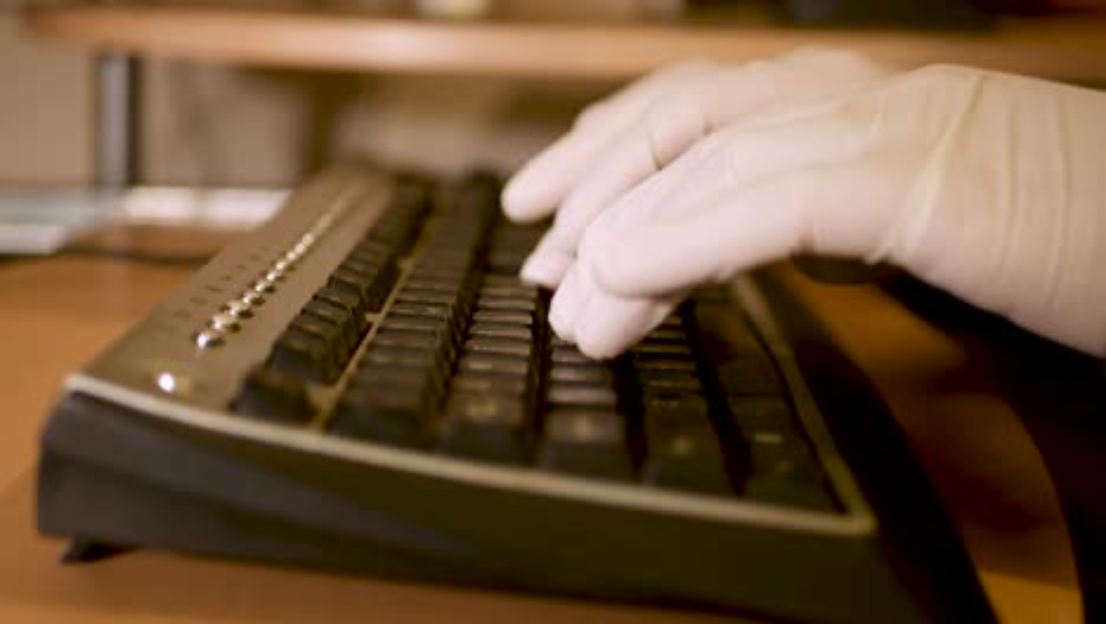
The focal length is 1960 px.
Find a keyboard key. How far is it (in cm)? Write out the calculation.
Pixel: (386, 407)
Endpoints: (334, 417), (436, 400)
Size in the image = √((436 − 334)² + (417 − 400)²) = 103 px
Real size ≈ 1.8 cm
Depth = focal length × real size ÷ size in the image = 1960 × 1.8 ÷ 103 = 34.3 cm
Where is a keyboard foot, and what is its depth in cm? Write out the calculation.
Pixel: (90, 551)
Endpoints: (62, 556), (131, 549)
Size in the image = √((131 − 62)² + (556 − 549)²) = 69 px
Real size ≈ 1.3 cm
Depth = focal length × real size ÷ size in the image = 1960 × 1.3 ÷ 69 = 36.9 cm
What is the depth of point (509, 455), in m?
0.35
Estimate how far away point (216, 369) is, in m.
0.36
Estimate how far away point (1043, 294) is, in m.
0.39
